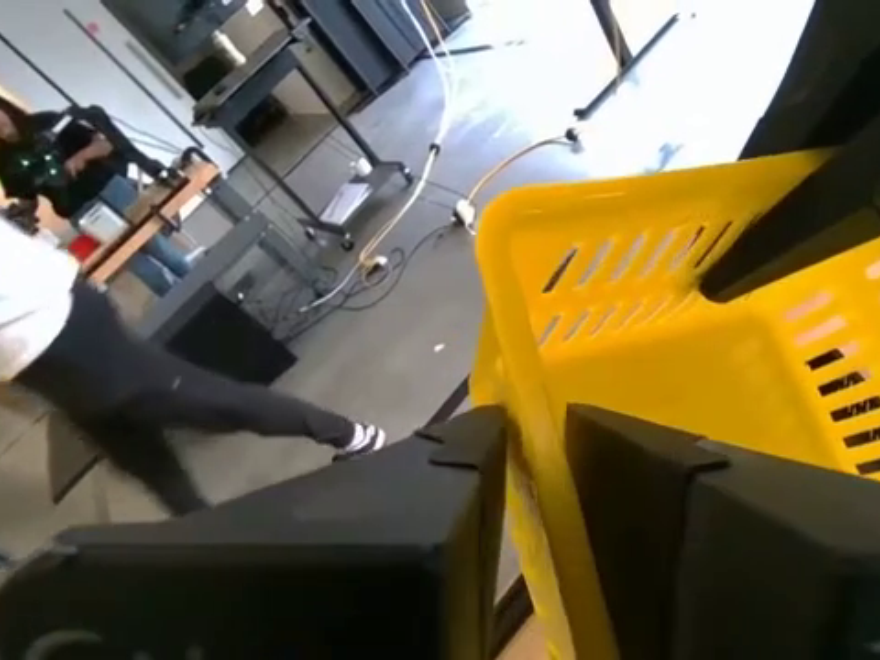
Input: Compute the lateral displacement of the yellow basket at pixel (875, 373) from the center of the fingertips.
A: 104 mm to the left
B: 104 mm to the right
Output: B: 104 mm to the right
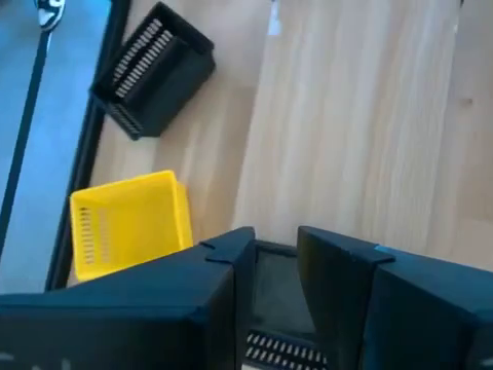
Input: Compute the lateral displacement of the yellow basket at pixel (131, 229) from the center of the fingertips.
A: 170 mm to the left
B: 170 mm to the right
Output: A: 170 mm to the left
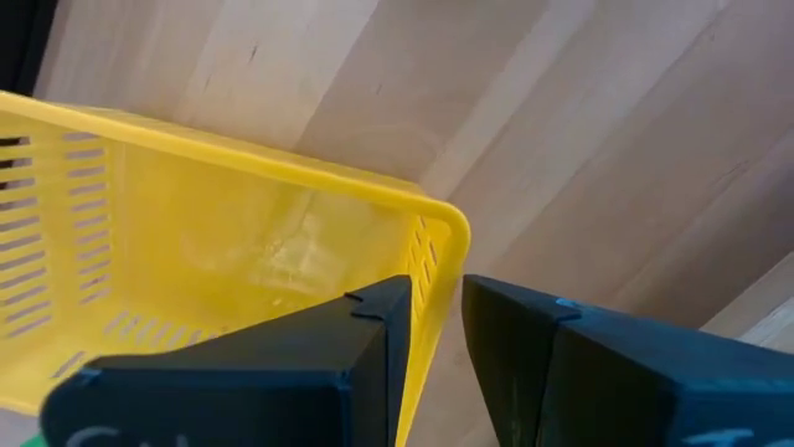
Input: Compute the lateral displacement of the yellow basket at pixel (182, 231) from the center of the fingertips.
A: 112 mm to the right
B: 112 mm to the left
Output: B: 112 mm to the left
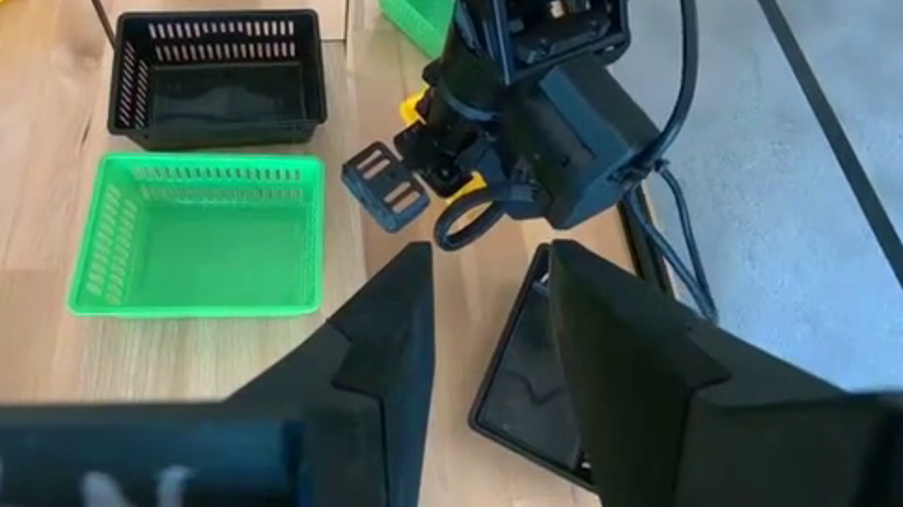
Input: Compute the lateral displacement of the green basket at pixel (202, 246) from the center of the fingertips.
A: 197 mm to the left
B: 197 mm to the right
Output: A: 197 mm to the left
